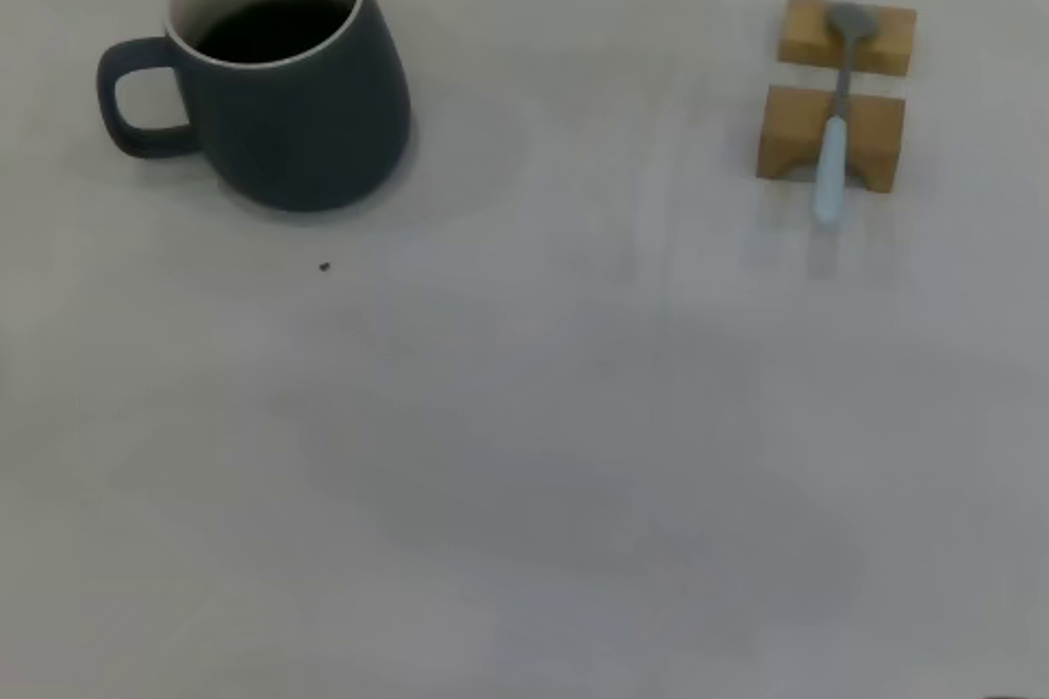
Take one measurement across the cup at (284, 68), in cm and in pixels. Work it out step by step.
Actual size ≈ 10.4 cm
Opposite edges: (167, 25), (409, 115)
Apparent size = √((409 − 167)² + (115 − 25)²) = 258 px
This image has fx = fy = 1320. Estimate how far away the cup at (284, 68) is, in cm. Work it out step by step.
Depth = focal length × actual size ÷ apparent size = 1320 × 10.4 ÷ 258 = 53.2 cm
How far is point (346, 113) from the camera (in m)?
0.54
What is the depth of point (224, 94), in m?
0.52
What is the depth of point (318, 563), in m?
0.50
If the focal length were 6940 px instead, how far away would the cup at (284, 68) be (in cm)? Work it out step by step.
Depth = focal length × actual size ÷ apparent size = 6940 × 10.4 ÷ 258 = 279.8 cm
